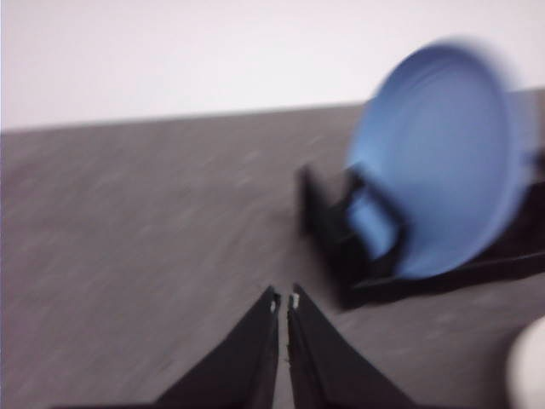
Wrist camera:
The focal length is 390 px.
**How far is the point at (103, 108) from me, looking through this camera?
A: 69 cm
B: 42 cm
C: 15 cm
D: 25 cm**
A

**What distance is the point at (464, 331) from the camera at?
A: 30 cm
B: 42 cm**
A

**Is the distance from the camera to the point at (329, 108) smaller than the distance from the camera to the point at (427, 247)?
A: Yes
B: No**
B

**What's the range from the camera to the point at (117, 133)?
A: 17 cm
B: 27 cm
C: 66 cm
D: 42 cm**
C

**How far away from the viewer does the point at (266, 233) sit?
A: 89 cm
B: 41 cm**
B

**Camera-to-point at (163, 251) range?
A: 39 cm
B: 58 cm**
A

